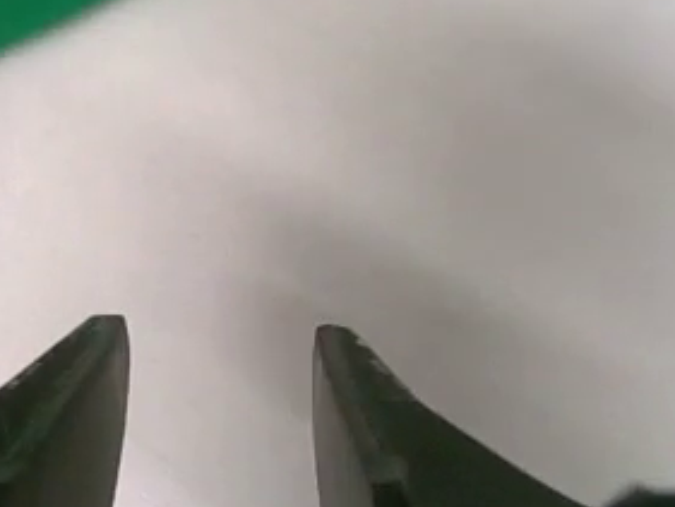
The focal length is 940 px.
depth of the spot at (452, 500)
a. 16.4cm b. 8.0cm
b
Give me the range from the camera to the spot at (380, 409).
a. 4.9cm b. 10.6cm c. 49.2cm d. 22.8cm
b
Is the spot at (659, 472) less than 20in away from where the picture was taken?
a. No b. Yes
b
